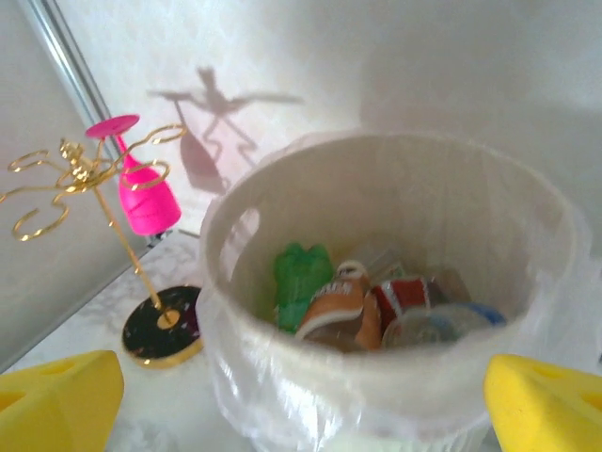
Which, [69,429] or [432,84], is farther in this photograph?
[432,84]

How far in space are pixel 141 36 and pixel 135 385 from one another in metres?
0.507

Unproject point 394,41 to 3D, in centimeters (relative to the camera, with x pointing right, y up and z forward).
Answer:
(9.1, 18.2, 35.8)

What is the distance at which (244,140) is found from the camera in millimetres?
553

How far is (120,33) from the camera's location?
550 millimetres

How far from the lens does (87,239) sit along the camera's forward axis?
748 mm

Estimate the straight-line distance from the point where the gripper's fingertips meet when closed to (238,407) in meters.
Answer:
0.127

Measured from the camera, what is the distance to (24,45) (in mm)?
595

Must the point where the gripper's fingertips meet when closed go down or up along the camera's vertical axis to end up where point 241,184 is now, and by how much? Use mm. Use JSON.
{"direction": "up", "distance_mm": 77}

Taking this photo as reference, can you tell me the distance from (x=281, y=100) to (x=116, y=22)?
0.961 ft

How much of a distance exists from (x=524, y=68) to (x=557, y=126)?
0.206ft

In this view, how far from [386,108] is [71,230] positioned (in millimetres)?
640

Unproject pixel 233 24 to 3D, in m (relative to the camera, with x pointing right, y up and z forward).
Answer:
(-0.080, 0.243, 0.438)

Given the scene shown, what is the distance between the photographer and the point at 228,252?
320mm

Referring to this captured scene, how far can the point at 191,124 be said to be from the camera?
59.4 centimetres

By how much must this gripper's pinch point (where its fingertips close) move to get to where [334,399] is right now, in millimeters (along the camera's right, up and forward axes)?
(16, -49, 90)

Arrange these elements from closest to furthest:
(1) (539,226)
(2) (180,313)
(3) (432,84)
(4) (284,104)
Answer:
(1) (539,226) < (3) (432,84) < (4) (284,104) < (2) (180,313)

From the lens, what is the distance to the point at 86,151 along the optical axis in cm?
71.0

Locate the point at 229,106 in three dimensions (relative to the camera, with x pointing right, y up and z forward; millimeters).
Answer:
(-101, 174, 525)

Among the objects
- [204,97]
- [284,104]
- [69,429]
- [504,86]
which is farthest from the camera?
[204,97]

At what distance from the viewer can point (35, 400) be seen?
66 mm

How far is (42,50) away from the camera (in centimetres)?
61.6

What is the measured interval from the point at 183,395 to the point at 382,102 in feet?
1.512

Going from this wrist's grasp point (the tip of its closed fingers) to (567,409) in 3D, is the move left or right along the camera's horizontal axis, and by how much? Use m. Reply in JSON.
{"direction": "right", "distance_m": 0.047}

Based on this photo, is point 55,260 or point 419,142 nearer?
point 419,142

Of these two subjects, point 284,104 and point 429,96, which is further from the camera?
point 284,104

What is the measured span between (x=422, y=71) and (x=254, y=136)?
10.08 inches
